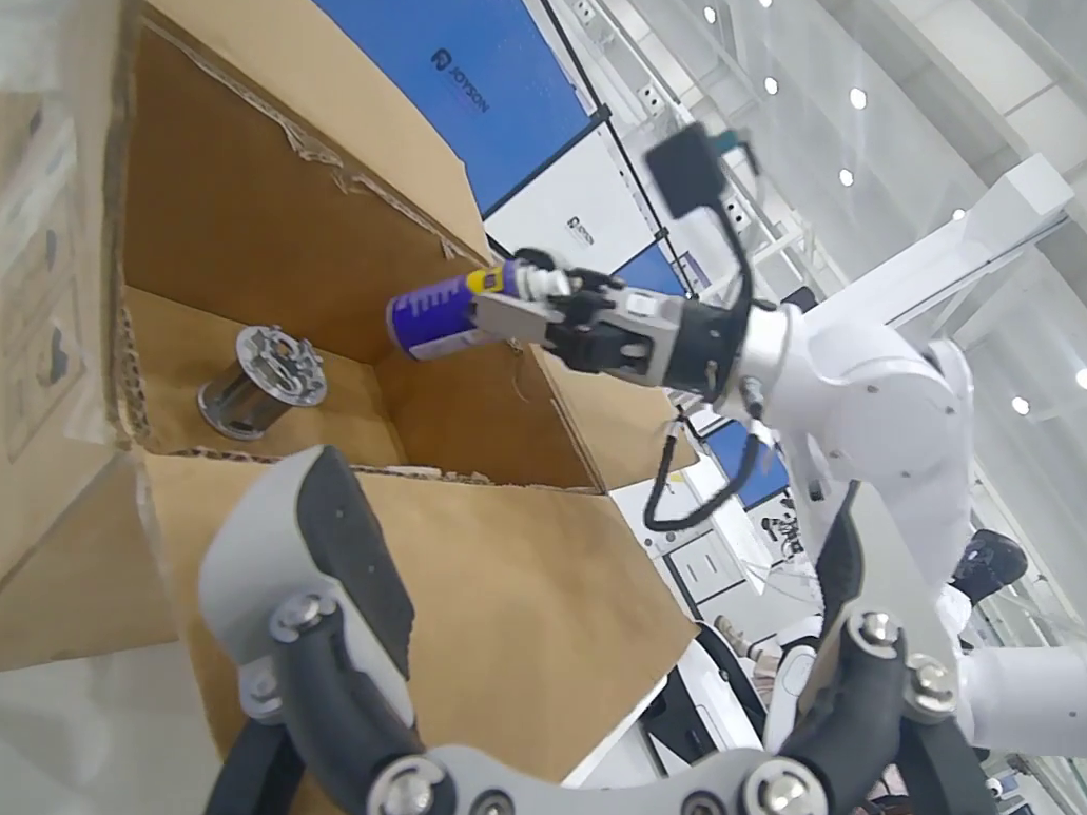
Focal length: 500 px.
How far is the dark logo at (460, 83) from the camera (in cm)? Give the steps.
Actual size ≈ 35.4 cm
Opposite edges: (435, 52), (485, 113)
Size in the image = √((485 − 435)² + (113 − 52)²) = 79 px
Distance from the camera = focal length × actual size ÷ size in the image = 500 × 35.4 ÷ 79 = 224.1 cm
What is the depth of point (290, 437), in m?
0.355
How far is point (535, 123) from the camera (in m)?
2.731
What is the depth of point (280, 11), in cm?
27.9
